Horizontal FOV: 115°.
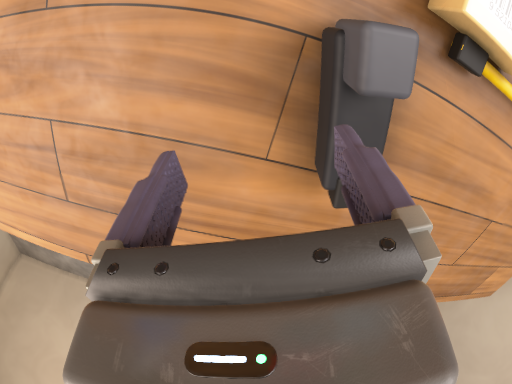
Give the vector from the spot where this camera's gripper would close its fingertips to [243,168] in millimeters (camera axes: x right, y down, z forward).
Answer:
(-12, -2, 97)

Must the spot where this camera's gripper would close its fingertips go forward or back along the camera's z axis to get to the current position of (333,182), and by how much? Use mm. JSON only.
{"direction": "forward", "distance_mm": 51}

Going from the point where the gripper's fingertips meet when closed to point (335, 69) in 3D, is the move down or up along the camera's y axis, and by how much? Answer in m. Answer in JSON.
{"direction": "up", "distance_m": 0.059}

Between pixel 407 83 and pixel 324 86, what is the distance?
6.9cm

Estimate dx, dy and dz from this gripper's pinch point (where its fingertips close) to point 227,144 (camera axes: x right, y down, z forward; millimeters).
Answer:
(-26, -23, 81)

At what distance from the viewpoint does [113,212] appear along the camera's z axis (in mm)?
290

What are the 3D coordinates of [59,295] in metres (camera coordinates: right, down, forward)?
(-1.754, 0.924, 1.676)

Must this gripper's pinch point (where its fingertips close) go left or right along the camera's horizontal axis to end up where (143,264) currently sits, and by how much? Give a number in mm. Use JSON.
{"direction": "left", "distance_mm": 33}

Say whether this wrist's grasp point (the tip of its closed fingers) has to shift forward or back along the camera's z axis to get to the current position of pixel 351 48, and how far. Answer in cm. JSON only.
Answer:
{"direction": "back", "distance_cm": 2.6}

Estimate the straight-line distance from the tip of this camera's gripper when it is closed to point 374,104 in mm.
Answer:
94

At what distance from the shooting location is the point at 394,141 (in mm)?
226

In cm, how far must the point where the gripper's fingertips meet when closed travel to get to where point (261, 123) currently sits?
7.8

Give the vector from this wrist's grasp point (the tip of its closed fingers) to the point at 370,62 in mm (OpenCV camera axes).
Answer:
(62, -48, -36)

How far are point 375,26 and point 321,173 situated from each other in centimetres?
12.8

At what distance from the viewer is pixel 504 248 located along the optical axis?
362mm

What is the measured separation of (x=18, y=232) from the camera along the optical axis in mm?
332

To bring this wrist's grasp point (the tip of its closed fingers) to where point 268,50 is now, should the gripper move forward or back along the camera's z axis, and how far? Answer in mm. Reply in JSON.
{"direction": "forward", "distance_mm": 27}

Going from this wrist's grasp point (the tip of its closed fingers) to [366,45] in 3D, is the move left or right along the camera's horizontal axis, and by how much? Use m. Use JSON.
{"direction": "right", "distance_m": 0.058}

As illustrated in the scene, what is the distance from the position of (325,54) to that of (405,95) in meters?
0.068

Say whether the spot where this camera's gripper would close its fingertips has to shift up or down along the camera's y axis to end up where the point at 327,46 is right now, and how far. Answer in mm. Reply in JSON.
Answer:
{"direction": "up", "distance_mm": 81}
